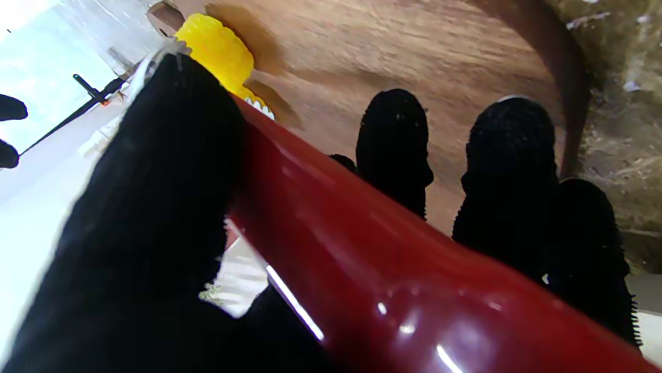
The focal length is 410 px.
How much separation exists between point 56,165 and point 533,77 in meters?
1.105

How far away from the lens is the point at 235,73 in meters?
0.227

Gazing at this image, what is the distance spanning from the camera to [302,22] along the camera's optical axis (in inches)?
6.83

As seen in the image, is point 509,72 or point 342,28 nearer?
point 509,72

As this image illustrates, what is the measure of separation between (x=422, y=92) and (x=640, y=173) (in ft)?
0.259

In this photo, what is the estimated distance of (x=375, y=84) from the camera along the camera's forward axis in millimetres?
173

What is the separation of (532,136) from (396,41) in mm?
71

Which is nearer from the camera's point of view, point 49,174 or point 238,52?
point 238,52

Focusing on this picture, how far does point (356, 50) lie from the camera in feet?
0.537

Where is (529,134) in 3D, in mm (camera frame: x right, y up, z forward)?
(44, 12, 88)

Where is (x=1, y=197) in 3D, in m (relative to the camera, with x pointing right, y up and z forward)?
(-0.732, -0.021, 0.952)

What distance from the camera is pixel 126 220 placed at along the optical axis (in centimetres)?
6.4

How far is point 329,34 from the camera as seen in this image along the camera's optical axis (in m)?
0.168

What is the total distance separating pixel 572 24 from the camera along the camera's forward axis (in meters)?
0.107

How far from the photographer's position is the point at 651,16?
9.2cm

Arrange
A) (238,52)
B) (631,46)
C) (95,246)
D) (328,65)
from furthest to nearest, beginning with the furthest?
(238,52) → (328,65) → (631,46) → (95,246)

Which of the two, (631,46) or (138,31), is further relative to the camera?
(138,31)

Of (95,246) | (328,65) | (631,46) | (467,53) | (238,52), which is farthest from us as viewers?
(238,52)

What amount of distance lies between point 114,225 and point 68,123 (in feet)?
3.971

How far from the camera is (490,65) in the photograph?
0.396 feet

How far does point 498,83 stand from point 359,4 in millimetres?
55

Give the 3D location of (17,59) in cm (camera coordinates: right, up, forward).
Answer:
(-167.6, 68.4, 223.4)

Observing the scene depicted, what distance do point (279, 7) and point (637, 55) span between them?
136 millimetres
